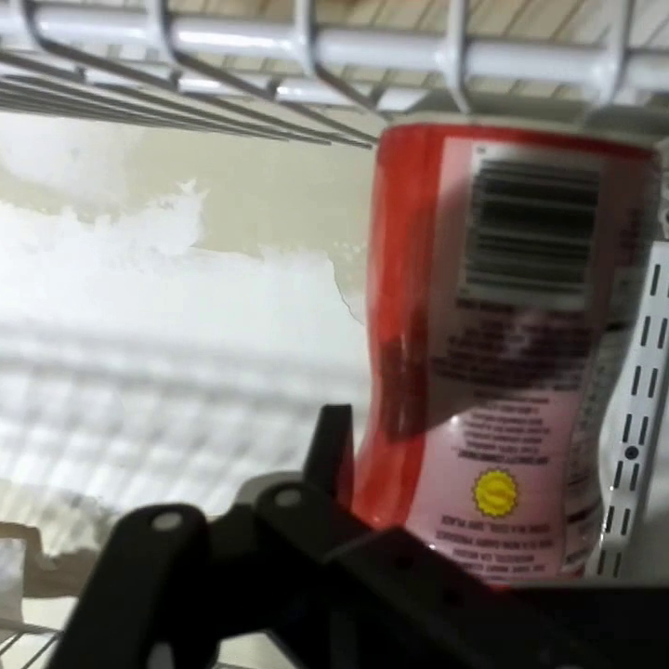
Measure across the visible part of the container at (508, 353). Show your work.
True size ≈ 6.1 cm
Opposite edges: (368, 342), (619, 365)
Size in pixels = √((619 - 368)² + (365 - 342)²) = 252 px
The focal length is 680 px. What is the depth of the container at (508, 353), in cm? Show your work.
Depth = focal length · true size / size in pixels = 680 · 6.1 / 252 = 16.5 cm
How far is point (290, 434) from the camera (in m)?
0.496
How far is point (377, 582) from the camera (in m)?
0.088
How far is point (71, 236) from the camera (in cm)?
49.5
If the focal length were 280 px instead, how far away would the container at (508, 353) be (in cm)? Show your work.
Depth = focal length · true size / size in pixels = 280 · 6.1 / 252 = 6.8 cm
